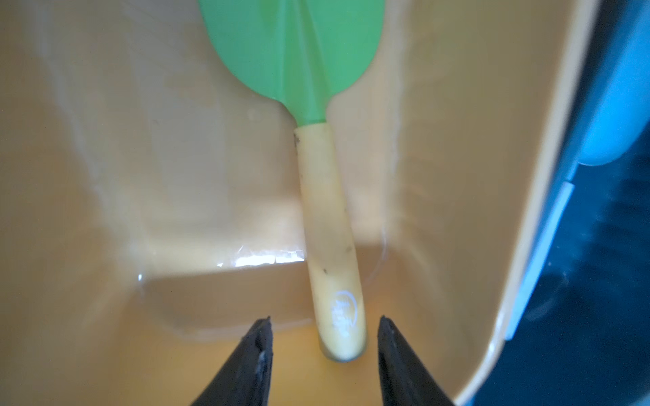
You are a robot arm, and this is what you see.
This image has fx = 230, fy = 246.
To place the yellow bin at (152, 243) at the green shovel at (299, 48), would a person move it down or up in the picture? up
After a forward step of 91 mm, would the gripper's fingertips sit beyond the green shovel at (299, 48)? yep
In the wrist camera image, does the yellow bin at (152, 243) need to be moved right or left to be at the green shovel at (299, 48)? right
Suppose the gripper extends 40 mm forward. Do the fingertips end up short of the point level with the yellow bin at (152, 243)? nope
